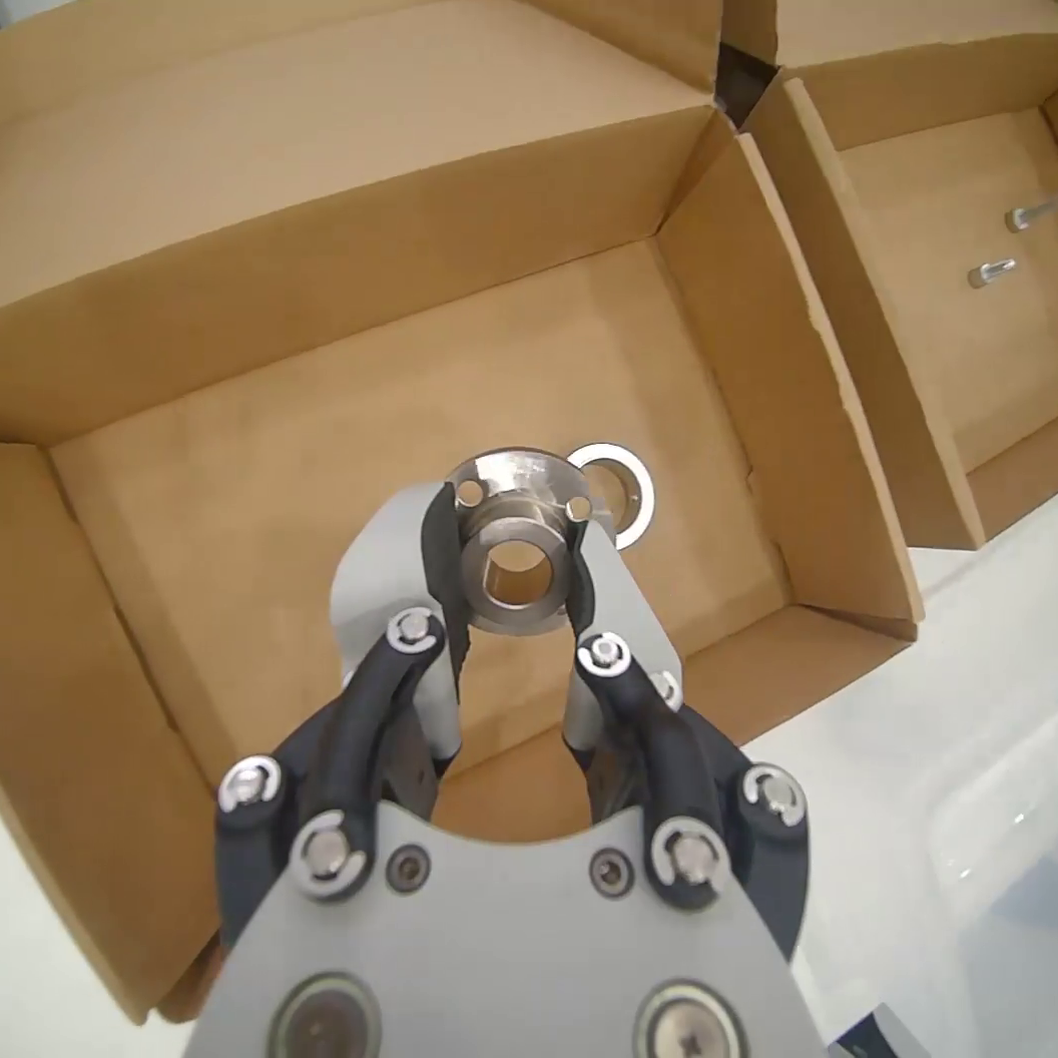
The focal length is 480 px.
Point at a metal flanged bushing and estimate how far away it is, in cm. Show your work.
Pixel: (522, 505)
Edges: (522, 448), (548, 630)
Size in the image = sqrt((548 - 522)^2 + (630 - 448)^2) = 184 px
True size: about 5.0 cm
Distance from the camera = focal length * true size / size in the image = 480 * 5.0 / 184 = 13.0 cm
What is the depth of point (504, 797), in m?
0.196
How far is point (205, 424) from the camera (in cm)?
19.8
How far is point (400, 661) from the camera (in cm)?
8.6
